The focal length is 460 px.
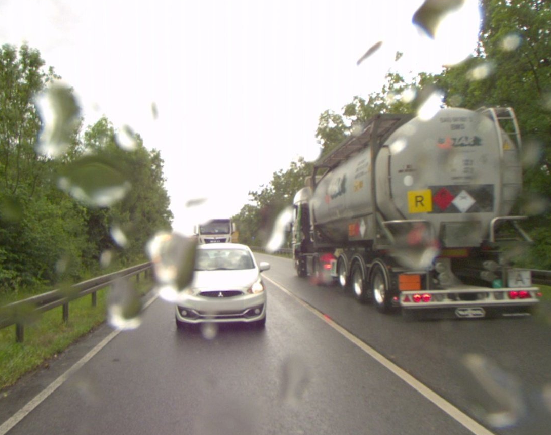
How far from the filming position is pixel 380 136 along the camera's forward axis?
32.9 ft

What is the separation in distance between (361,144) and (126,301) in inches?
279

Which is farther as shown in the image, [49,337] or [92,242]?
[92,242]

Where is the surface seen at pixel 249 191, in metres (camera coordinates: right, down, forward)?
(-4.78, -4.15, 76.67)

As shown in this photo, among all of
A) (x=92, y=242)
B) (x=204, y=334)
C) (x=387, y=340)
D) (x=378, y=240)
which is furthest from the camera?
(x=92, y=242)

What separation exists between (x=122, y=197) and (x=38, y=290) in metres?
19.3

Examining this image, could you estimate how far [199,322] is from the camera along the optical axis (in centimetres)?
746

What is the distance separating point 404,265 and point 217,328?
11.0 feet

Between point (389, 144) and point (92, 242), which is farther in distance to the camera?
point (92, 242)

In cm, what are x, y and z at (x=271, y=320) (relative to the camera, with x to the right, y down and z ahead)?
(-15, 211, 933)

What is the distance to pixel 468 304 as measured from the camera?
770 cm

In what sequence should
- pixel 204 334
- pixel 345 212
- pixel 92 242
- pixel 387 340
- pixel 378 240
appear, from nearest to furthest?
1. pixel 387 340
2. pixel 204 334
3. pixel 378 240
4. pixel 345 212
5. pixel 92 242

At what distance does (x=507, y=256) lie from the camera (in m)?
8.32

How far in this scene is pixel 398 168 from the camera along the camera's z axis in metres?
8.16

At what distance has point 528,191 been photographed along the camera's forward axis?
772cm

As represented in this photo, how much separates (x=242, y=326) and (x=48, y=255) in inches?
386

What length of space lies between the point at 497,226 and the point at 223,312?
14.9 feet

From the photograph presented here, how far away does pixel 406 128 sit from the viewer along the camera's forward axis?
823cm

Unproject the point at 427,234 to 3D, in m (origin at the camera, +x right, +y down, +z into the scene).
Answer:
(2.44, 0.31, 8.02)

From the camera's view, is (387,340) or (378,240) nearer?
(387,340)

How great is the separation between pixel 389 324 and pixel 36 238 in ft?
37.3

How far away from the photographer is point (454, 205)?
7.44 meters

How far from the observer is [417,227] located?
7697 mm
